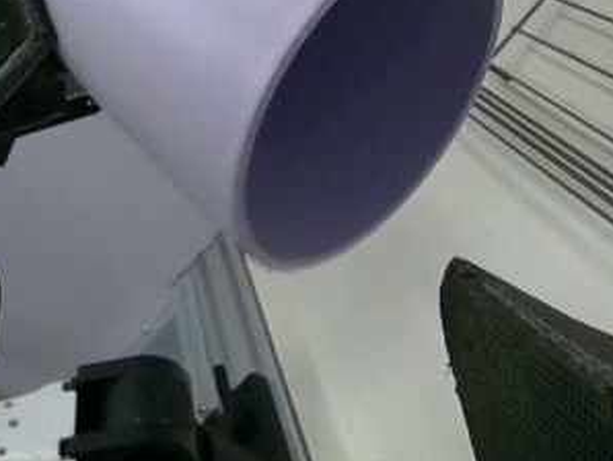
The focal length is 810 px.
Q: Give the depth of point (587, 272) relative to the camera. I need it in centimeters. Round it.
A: Approximately 45 centimeters.
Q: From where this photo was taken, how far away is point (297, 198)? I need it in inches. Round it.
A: Approximately 7 inches.
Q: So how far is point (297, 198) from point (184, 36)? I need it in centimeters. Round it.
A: Approximately 5 centimeters.
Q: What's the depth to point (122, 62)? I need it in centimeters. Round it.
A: Approximately 15 centimeters.
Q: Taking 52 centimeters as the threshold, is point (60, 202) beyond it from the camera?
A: Yes.
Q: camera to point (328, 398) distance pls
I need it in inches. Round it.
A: Approximately 22 inches.
